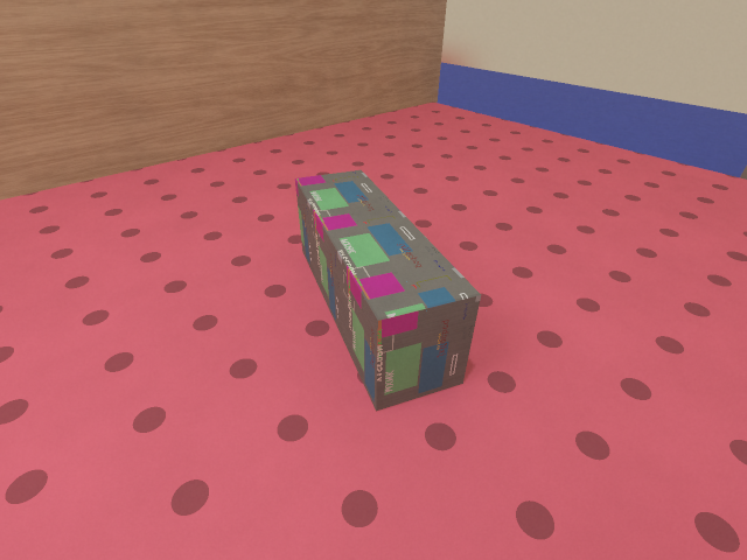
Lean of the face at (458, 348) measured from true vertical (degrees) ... 0
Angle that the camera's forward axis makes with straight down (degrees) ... 54
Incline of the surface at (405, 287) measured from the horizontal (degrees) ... 0
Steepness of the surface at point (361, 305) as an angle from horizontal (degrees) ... 89
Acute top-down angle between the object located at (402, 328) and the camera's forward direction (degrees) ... 21
